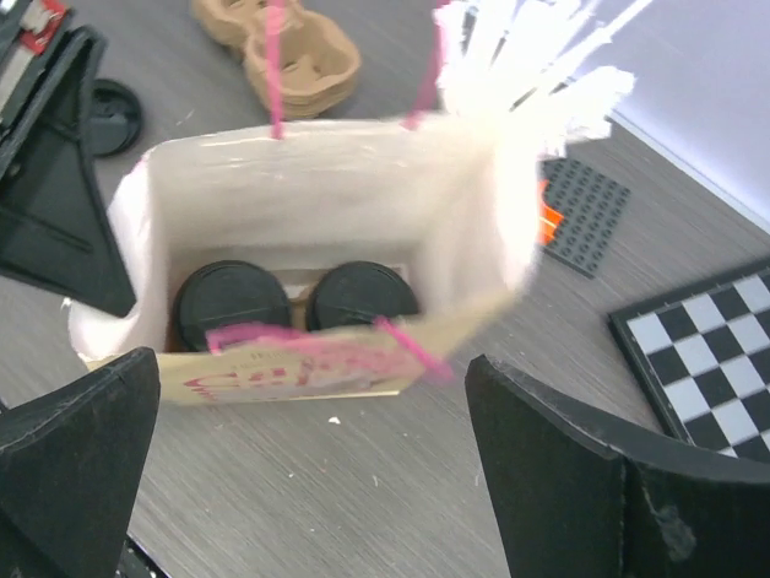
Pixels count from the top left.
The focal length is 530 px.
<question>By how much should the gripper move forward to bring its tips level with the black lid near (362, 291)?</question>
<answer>About 19.4 cm.</answer>
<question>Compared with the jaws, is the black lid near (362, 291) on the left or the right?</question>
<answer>Going by the photo, right.</answer>
